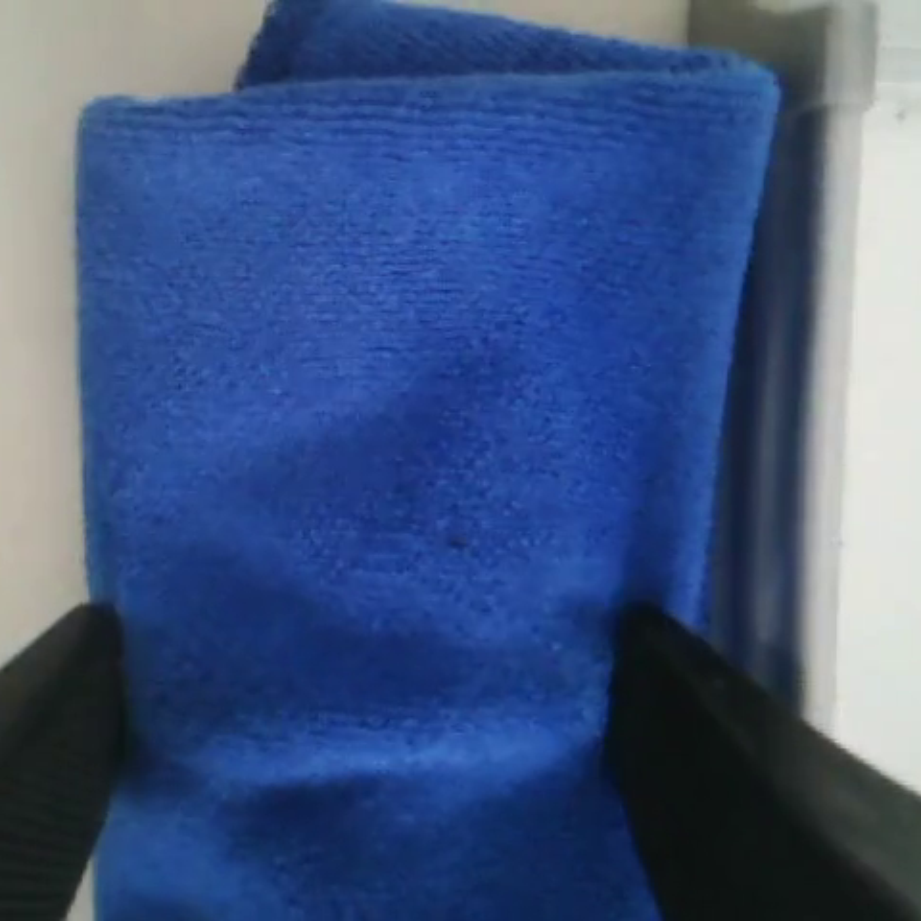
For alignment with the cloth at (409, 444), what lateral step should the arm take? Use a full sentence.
The TCP must translate sideways to align with the cloth at (409, 444), by 3 mm right.

